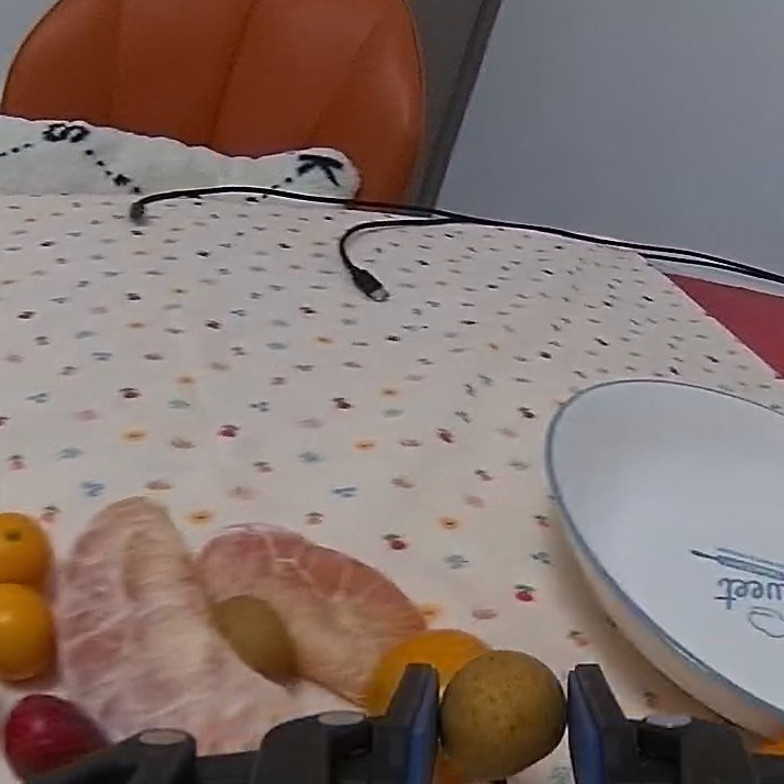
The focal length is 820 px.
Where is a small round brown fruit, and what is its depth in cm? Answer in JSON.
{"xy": [500, 700], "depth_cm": 14.3}
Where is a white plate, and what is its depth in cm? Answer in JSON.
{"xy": [744, 547], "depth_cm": 33.4}
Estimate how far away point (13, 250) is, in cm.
35.8
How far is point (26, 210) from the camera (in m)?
0.400
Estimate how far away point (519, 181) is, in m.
1.616
